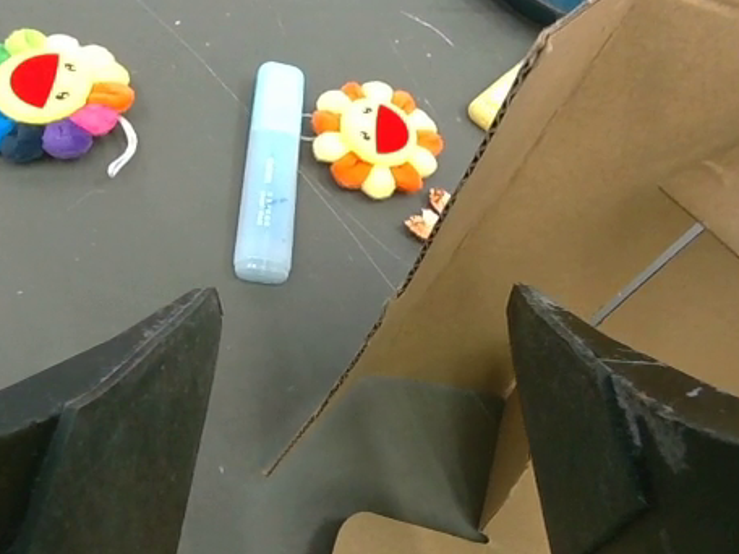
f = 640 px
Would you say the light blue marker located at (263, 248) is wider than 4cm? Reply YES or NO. NO
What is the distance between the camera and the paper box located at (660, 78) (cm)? ~14.6cm
